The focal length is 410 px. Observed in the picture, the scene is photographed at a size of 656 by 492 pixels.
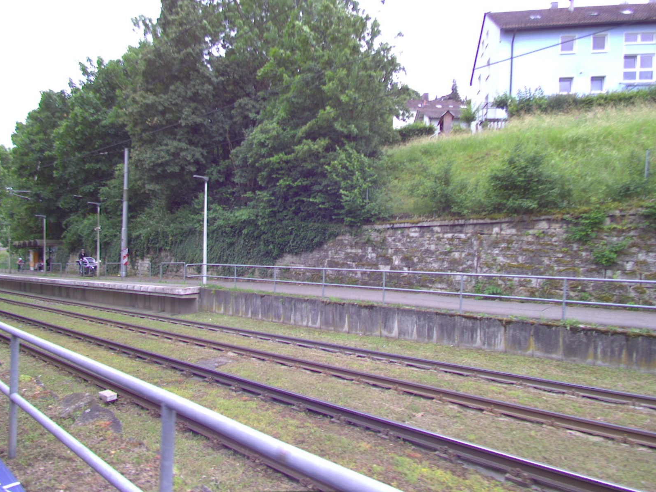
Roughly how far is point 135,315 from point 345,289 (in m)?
8.26

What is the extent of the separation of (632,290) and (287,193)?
11313 mm

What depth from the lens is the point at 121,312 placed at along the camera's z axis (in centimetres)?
1627

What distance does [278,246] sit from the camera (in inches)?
657

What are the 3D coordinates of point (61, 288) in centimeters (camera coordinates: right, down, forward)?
(-1631, 251, 2405)

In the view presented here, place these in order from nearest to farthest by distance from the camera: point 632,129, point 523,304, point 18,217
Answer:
1. point 523,304
2. point 632,129
3. point 18,217

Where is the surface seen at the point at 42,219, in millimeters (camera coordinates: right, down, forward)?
(-23328, -2110, 32007)

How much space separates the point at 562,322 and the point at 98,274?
2823 centimetres

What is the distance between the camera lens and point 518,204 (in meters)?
11.3

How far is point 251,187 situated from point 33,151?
69.4ft

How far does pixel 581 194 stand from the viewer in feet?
35.6

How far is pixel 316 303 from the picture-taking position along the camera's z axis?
1181 cm

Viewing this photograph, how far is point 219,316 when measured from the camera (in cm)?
1436

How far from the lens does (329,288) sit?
47.1 ft

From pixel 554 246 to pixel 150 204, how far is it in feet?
76.2

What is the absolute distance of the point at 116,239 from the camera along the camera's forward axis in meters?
26.2

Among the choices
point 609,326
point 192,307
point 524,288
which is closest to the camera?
point 609,326

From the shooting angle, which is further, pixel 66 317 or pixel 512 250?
pixel 66 317

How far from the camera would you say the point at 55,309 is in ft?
60.3

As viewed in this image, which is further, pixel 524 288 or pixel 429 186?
pixel 429 186

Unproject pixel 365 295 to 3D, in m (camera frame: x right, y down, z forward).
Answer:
(1.12, 1.45, 12.45)

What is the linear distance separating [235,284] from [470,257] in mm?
9207

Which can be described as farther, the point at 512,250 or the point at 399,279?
the point at 399,279
